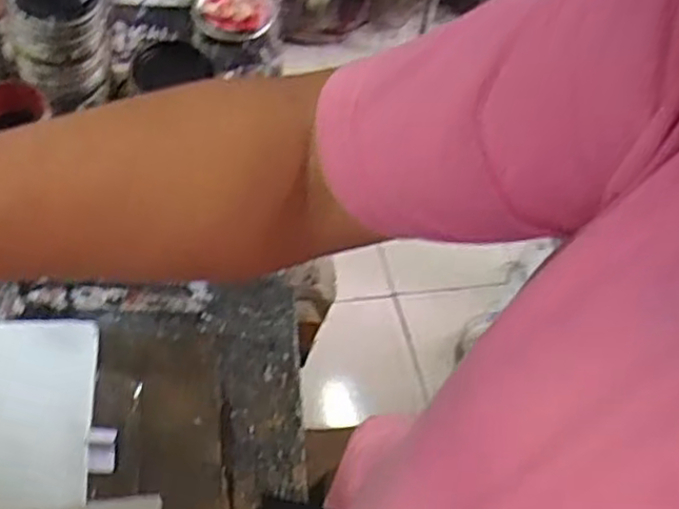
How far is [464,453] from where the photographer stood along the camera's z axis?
327 millimetres

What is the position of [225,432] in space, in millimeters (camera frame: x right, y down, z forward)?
(-111, 172, 678)

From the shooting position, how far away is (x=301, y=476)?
0.68 meters

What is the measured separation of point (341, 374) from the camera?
164.3 centimetres

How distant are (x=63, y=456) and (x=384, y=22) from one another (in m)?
1.95

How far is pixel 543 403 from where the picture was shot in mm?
291

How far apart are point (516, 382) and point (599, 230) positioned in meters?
0.06

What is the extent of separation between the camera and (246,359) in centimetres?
72.4

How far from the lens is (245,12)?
3.188ft

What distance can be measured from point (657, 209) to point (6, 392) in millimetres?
570

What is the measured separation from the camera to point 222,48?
94.9 cm

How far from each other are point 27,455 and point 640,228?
1.773 feet

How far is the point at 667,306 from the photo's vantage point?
26.7cm

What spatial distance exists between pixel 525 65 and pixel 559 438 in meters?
0.14

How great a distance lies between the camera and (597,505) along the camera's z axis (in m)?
0.27

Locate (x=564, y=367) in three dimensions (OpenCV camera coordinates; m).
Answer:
(0.076, 0.042, 0.289)

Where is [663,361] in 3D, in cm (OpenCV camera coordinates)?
(9.6, 3.5, 26.1)

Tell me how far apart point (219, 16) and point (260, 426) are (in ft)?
1.81
